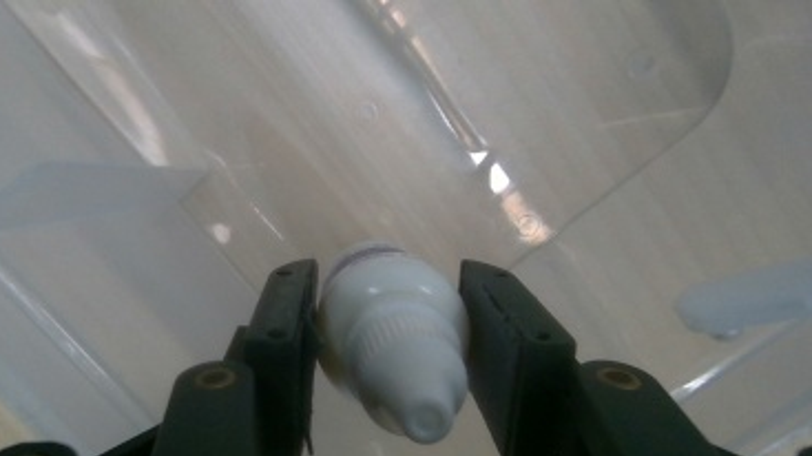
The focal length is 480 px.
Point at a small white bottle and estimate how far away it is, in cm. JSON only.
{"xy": [392, 313], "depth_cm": 8.4}
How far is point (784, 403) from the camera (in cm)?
18.3
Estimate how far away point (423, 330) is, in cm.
8.1
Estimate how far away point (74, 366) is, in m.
0.178
